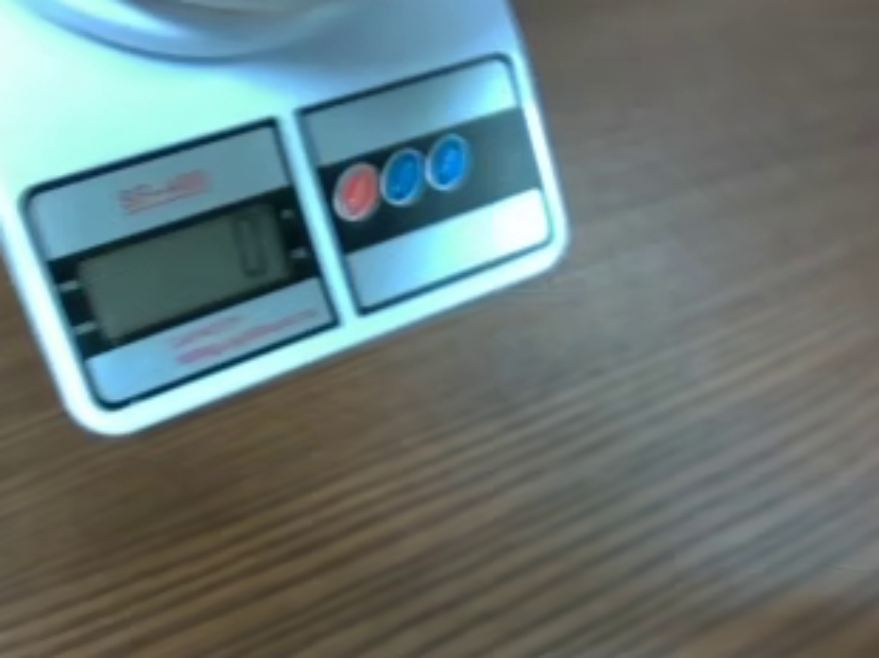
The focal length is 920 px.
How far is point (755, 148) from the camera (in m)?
0.315
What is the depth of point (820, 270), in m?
0.324
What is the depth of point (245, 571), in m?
0.253
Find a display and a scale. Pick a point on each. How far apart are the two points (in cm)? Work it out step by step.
Display: at (208, 265), depth ~ 23.0 cm
Scale: at (270, 180), depth ~ 23.3 cm
Offset in the image plane ~ 2.7 cm
Depth offset = 23.3 - 23.0 = 0.3 cm
Distance = sqrt(offset in the image plane**2 + depth offset**2) = sqrt(2.7**2 + 0.3**2) = 2.7 cm
